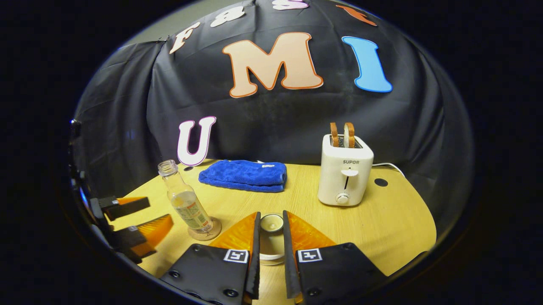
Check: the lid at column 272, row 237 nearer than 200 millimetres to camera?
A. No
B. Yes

B. Yes

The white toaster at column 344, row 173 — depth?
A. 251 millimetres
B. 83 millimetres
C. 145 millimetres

A. 251 millimetres

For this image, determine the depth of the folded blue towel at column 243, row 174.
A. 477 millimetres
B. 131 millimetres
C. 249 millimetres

A. 477 millimetres

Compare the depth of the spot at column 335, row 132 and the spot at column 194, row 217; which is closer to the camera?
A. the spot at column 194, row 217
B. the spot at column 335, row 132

A. the spot at column 194, row 217

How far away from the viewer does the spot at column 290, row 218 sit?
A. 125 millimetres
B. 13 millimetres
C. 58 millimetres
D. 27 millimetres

A. 125 millimetres

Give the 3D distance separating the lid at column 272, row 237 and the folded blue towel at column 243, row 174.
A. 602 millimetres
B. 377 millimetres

B. 377 millimetres

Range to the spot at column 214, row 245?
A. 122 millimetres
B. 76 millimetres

B. 76 millimetres

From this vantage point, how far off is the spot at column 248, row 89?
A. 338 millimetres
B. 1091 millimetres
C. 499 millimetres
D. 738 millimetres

C. 499 millimetres

